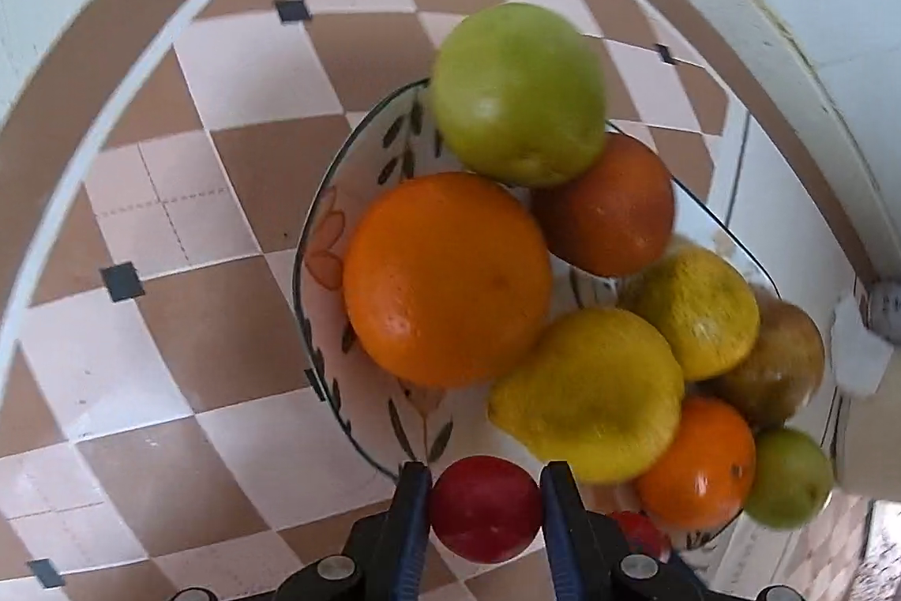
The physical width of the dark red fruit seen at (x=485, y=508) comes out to 2.8 cm.
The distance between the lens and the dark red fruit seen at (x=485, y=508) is 11.2 cm.
